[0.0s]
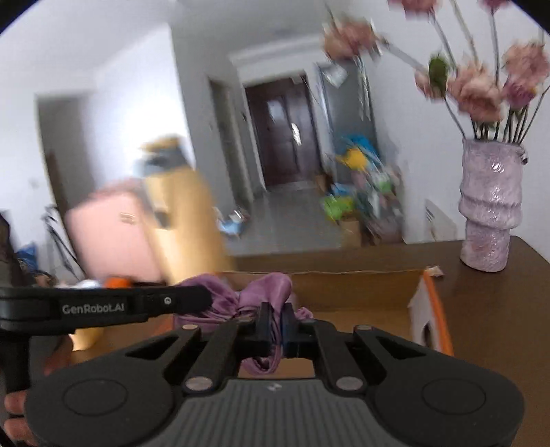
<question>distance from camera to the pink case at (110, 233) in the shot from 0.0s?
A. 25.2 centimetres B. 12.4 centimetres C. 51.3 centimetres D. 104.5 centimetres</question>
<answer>C.</answer>
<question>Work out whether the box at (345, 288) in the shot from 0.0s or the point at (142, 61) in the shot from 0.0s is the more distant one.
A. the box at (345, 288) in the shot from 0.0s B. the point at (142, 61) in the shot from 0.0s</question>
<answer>B.</answer>
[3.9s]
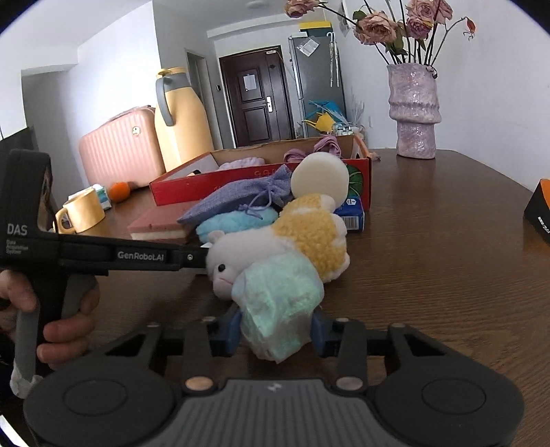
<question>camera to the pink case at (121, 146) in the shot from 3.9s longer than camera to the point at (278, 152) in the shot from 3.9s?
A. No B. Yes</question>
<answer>B.</answer>
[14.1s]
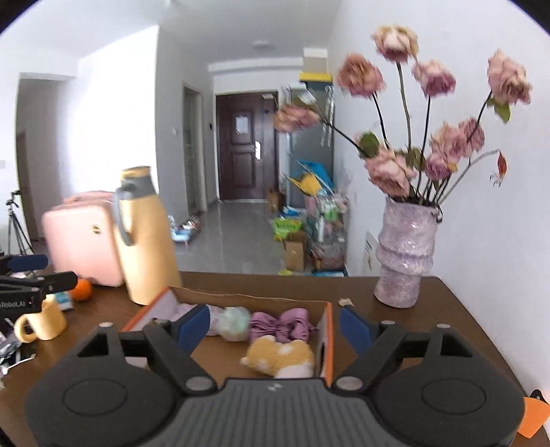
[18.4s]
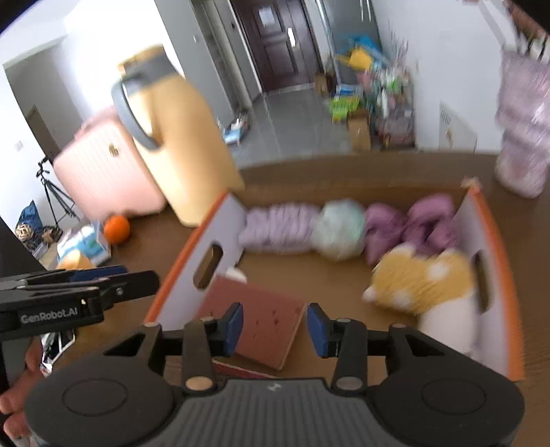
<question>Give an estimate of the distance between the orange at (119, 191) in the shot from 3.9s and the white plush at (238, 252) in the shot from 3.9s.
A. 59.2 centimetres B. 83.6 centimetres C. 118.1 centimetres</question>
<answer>A.</answer>
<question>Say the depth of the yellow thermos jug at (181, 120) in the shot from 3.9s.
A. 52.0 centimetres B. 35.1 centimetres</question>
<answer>A.</answer>
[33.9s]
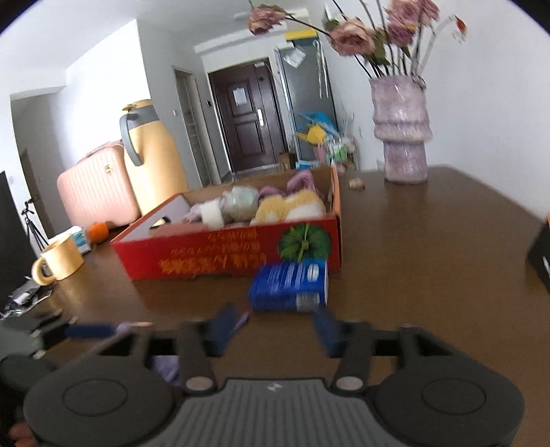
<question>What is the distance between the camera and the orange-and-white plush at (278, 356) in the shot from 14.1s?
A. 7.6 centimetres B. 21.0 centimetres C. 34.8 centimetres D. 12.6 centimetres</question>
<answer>C.</answer>
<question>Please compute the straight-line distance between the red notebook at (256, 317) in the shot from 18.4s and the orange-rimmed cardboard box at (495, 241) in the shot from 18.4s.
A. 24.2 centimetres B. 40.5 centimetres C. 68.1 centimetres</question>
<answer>A.</answer>
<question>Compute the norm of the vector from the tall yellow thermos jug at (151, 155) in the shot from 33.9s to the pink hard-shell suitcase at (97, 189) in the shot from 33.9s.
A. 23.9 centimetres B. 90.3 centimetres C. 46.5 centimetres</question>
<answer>A.</answer>
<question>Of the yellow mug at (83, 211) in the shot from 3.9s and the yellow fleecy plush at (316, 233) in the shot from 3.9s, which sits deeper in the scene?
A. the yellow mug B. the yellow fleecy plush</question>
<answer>A.</answer>
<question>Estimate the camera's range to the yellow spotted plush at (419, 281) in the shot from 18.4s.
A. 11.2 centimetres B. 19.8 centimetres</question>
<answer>B.</answer>
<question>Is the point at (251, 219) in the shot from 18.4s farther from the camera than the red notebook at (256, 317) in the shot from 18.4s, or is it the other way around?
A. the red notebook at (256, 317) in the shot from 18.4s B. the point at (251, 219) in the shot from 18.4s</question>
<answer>B.</answer>
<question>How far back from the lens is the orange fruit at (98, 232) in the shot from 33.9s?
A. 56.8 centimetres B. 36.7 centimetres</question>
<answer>A.</answer>
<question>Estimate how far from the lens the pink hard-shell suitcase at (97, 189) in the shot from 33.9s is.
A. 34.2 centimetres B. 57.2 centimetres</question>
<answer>B.</answer>
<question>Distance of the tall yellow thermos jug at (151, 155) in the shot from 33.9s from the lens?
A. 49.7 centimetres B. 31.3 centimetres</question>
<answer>A.</answer>
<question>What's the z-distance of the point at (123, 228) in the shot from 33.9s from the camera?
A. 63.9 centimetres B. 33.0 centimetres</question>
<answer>A.</answer>
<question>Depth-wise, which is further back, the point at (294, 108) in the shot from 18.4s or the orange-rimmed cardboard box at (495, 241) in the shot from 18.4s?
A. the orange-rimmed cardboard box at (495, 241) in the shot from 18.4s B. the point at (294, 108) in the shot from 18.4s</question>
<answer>B.</answer>
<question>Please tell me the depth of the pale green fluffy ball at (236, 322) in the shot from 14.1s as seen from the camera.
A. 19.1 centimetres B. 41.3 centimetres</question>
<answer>B.</answer>
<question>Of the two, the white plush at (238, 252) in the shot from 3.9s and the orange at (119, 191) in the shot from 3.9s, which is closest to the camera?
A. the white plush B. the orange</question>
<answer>A.</answer>
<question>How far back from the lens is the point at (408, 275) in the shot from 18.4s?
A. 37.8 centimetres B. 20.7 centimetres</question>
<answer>B.</answer>
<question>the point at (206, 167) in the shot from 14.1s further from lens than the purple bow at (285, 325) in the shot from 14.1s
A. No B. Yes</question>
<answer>B.</answer>
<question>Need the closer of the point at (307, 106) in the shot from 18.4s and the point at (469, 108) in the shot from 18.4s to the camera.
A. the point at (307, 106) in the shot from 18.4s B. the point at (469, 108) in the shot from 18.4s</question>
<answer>B.</answer>
